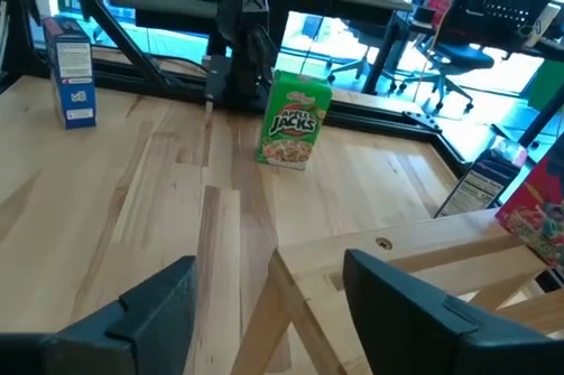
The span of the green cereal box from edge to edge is 0.074 m.
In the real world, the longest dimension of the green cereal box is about 0.126 m.
